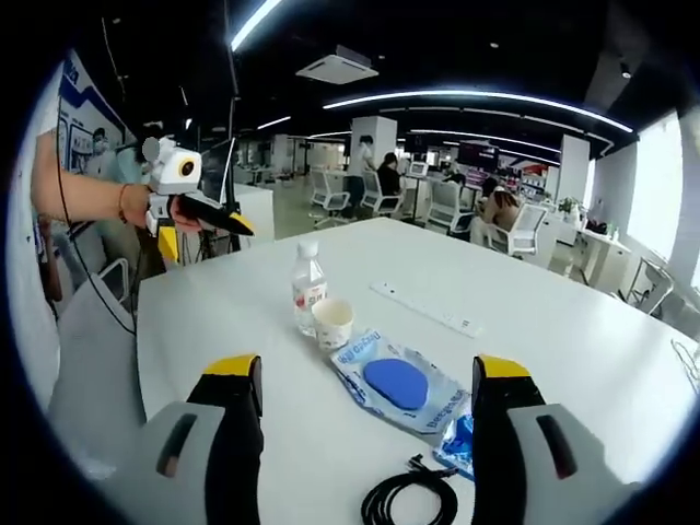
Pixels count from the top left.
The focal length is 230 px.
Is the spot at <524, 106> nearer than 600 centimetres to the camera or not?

yes

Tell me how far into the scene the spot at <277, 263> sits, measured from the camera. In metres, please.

About 0.682 metres.

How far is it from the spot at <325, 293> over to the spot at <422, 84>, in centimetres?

Close to 455.9 centimetres.

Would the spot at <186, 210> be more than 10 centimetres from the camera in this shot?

yes

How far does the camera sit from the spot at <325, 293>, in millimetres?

About 392 millimetres from the camera.

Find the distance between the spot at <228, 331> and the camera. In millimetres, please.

Roughly 384 millimetres from the viewpoint.

